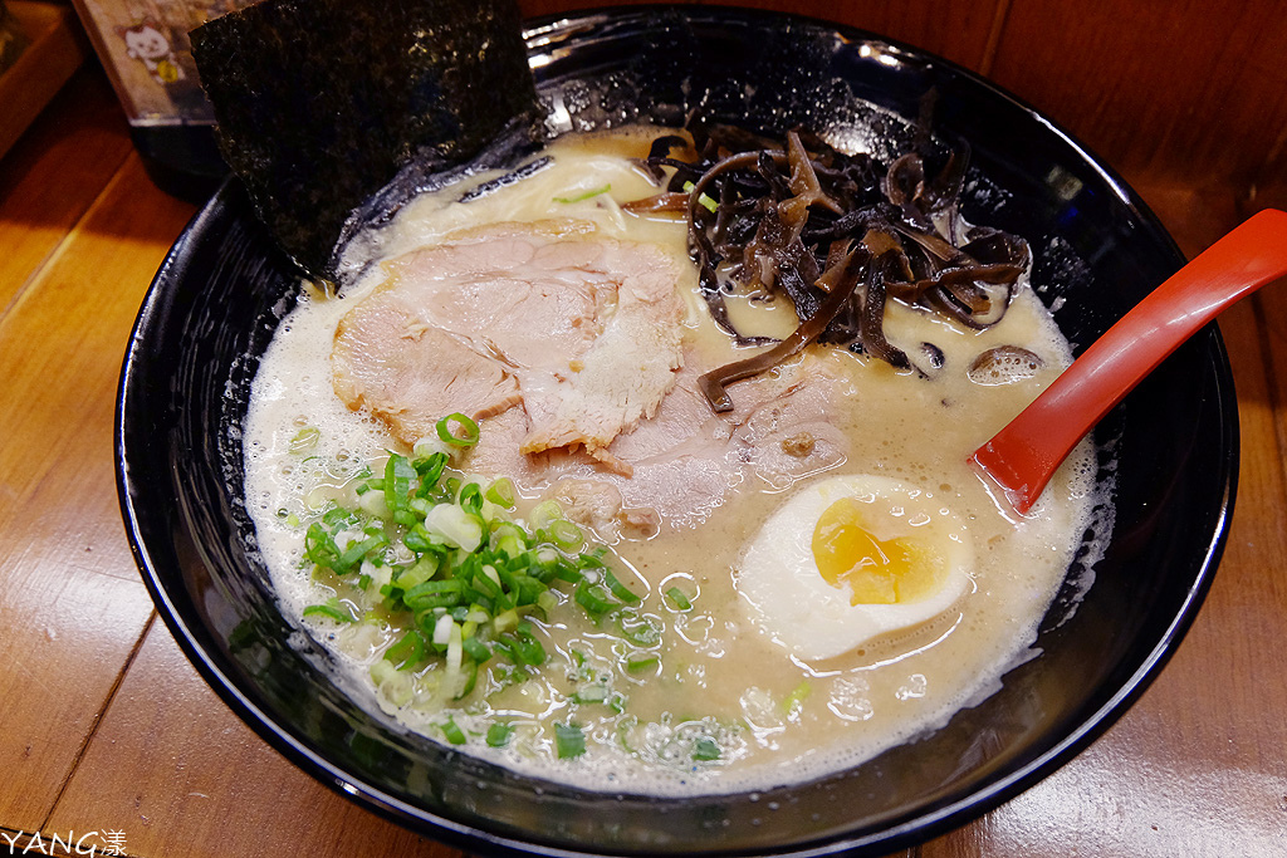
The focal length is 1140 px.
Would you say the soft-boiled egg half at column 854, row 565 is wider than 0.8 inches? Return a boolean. True
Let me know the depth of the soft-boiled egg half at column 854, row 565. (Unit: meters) 0.243
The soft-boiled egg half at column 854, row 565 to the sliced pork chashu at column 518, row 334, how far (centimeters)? 10.3
